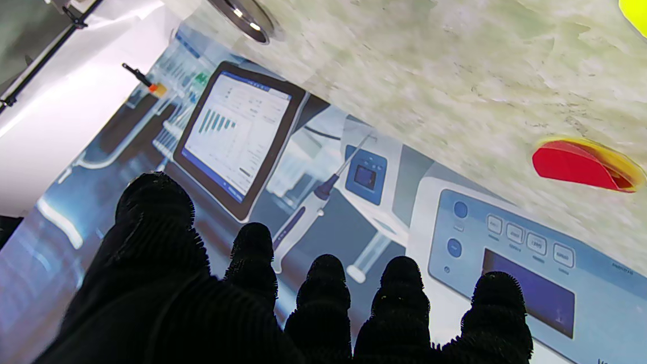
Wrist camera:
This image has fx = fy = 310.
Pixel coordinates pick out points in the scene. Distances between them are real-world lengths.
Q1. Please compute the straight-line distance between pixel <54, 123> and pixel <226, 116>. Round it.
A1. Best guess: 91 centimetres.

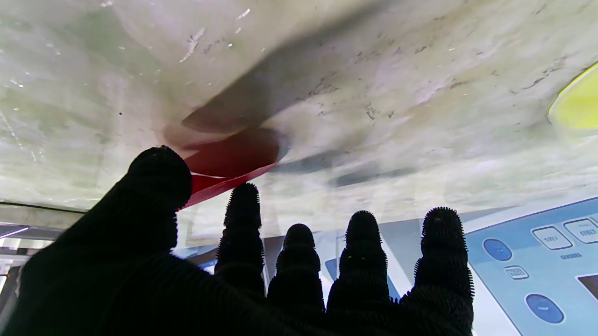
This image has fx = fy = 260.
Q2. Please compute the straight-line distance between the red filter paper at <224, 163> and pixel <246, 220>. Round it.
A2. Best guess: 4 centimetres.

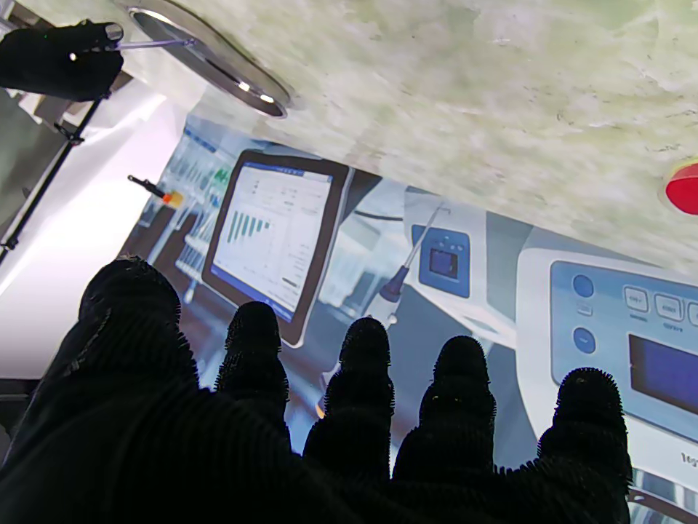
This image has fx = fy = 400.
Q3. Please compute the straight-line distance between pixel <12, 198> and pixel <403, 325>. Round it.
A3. Best guess: 134 centimetres.

